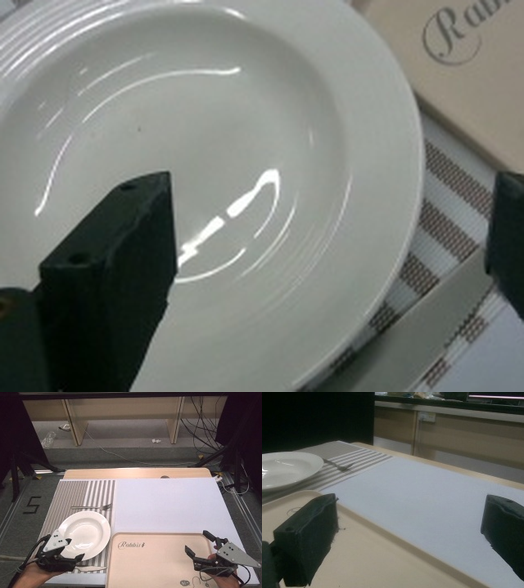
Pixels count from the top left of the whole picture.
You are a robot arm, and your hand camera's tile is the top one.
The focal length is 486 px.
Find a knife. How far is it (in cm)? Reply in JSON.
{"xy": [400, 344], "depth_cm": 18.8}
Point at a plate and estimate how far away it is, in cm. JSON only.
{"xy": [155, 76], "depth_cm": 24.1}
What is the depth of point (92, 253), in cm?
7.0
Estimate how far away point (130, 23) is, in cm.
23.7
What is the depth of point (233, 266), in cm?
19.9
